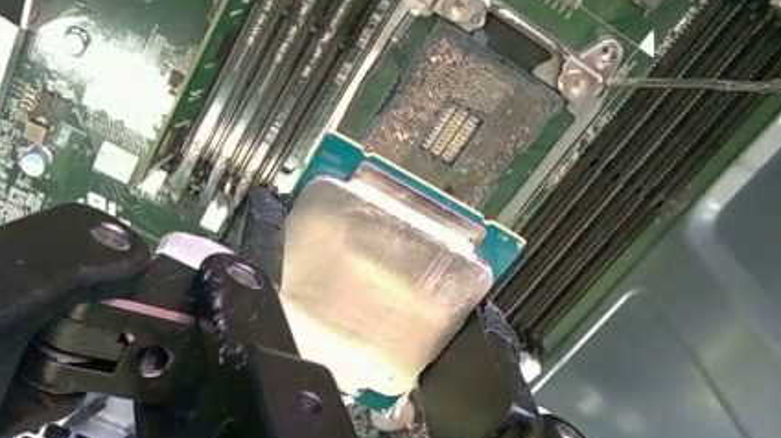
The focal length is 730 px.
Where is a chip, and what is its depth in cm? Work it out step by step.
Position in the image: (466, 107)
Edges: (400, 81), (517, 154)
Size in the image = √((517 - 400)² + (154 - 81)²) = 138 px
Physical size ≈ 4.8 cm
Depth = focal length × physical size / size in the image = 730 × 4.8 / 138 = 25.4 cm
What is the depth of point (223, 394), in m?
0.093
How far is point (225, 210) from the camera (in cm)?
24.9
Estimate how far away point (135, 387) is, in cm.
10.5
